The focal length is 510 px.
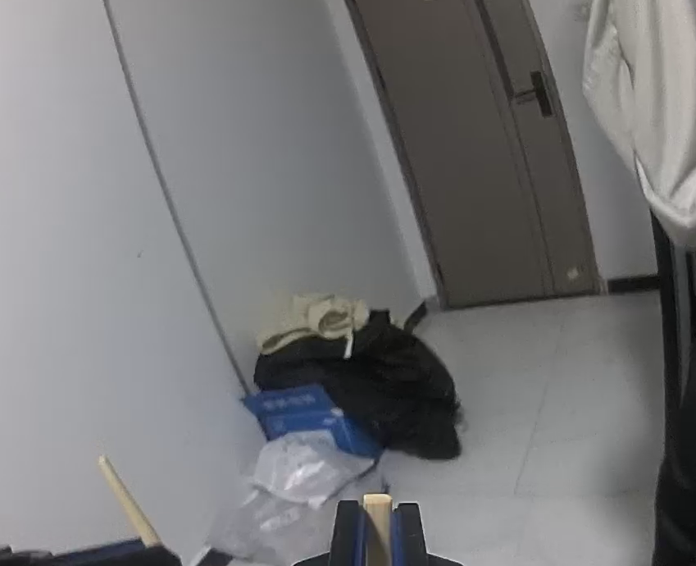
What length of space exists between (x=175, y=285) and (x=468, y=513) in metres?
0.982

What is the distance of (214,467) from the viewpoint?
1303 mm

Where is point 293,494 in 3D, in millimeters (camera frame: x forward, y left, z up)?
(1241, 148, -548)

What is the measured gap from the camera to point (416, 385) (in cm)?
138.0

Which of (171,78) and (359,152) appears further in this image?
(359,152)

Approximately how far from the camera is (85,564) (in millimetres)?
123

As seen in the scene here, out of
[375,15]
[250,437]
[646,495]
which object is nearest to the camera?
[646,495]

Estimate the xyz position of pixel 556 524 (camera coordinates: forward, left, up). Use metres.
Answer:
(1.008, -0.488, -0.548)

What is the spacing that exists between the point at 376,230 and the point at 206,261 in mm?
1103

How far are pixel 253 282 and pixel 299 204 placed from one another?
42.6 cm

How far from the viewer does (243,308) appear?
5.050 feet

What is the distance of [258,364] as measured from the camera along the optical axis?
1495 millimetres

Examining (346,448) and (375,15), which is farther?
(375,15)

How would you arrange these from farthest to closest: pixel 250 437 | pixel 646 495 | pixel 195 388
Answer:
1. pixel 250 437
2. pixel 195 388
3. pixel 646 495

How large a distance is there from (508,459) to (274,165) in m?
1.267

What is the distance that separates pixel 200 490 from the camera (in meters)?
1.242

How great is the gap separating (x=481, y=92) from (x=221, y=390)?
1.781 metres

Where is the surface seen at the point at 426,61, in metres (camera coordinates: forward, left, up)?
(2.306, -0.361, 1.103)

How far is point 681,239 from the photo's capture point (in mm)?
319

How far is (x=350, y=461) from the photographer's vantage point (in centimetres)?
131.4

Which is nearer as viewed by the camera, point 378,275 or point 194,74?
point 194,74

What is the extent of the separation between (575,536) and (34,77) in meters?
1.693

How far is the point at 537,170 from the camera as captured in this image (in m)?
2.241
